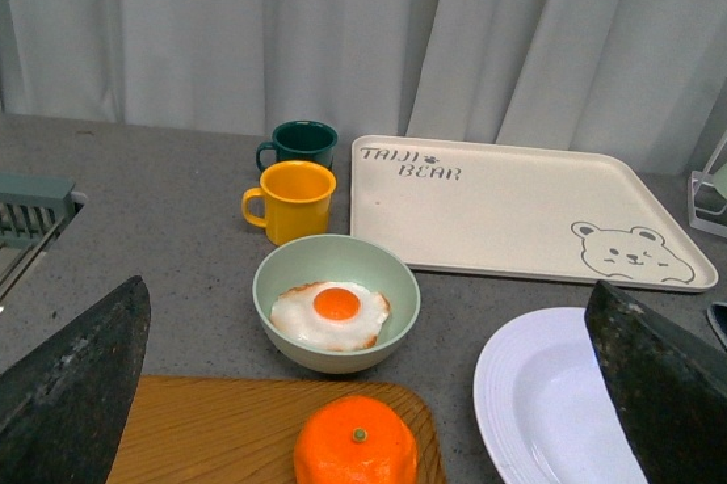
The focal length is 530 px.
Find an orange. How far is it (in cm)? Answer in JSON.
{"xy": [356, 451], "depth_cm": 29.4}
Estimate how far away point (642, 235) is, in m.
0.599
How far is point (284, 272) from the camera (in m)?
0.461
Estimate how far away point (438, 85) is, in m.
0.686
